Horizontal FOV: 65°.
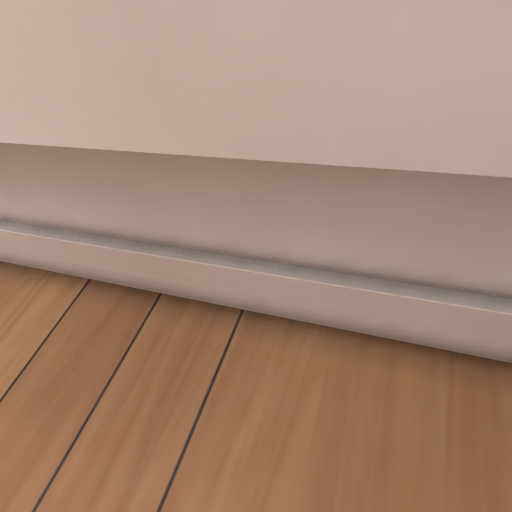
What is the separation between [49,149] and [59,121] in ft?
0.643

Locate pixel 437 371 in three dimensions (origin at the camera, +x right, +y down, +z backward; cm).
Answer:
(20.5, 13.0, -45.5)

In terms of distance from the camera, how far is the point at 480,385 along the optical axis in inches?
17.23

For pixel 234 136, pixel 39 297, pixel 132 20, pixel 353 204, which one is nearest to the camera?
pixel 132 20

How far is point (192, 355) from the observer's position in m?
0.518

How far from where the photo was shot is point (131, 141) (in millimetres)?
285

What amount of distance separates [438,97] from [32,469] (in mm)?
529

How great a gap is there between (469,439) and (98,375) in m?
0.433

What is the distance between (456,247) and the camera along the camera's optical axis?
37.7 cm

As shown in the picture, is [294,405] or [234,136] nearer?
[234,136]

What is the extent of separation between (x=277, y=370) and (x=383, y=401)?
0.124m

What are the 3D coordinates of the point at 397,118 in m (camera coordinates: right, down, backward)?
(0.074, -0.071, -0.210)

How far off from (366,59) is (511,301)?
12.56 inches

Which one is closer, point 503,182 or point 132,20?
point 132,20

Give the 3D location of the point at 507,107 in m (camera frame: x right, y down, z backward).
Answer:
(0.118, -0.069, -0.189)

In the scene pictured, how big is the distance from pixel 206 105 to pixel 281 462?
0.355m

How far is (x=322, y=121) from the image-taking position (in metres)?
0.225

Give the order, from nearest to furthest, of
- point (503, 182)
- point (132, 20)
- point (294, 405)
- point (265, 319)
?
point (132, 20), point (503, 182), point (294, 405), point (265, 319)

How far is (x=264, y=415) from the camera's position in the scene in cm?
45.2

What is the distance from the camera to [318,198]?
38.7cm

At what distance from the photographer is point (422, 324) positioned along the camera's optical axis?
1.468 feet

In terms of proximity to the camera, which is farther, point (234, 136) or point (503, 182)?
point (503, 182)

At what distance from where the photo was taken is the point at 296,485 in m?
0.401
